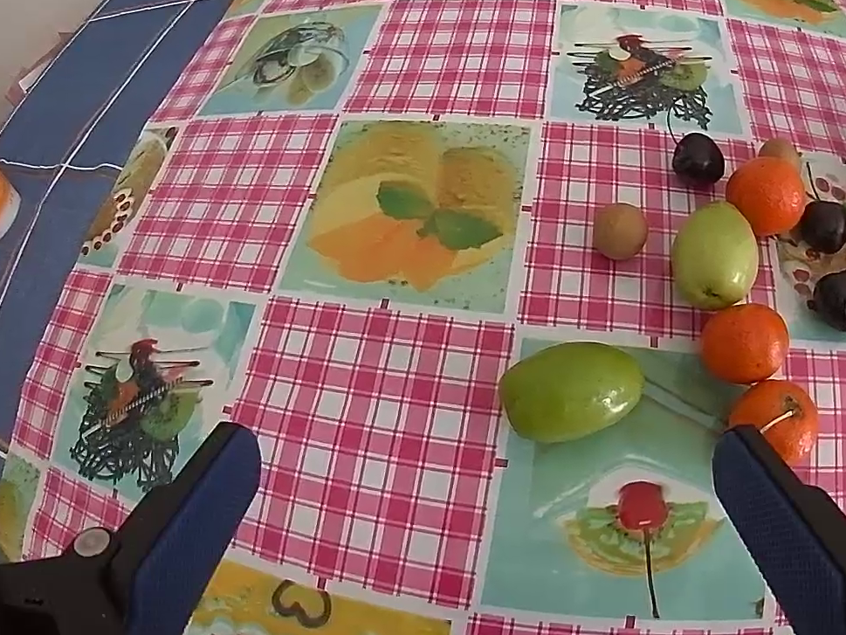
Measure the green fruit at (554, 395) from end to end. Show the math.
Real size ≈ 5.5 cm
Edge pixels: (504, 413), (640, 365)
Size in pixels = √((640 - 504)² + (413 - 365)²) = 144 px
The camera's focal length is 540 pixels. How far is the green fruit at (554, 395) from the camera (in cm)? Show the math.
Distance = focal length × real size / size in pixels = 540 × 5.5 / 144 = 20.6 cm
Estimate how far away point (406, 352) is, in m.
0.236
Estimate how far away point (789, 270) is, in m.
0.237
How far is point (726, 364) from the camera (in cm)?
19.5
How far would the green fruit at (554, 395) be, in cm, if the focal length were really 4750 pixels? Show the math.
Distance = focal length × real size / size in pixels = 4750 × 5.5 / 144 = 181.4 cm
